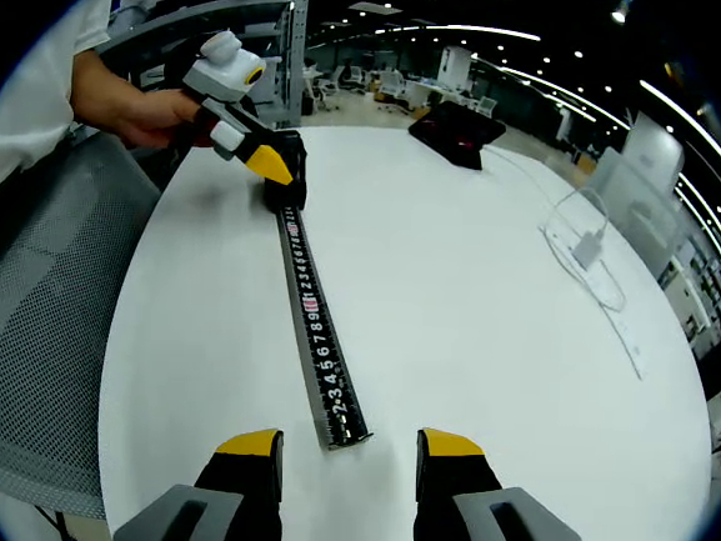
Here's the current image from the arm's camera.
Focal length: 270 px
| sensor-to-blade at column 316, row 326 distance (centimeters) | 18.1 |
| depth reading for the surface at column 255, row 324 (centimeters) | 18.5 |
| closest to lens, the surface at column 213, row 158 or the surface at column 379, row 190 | surface at column 379, row 190 |
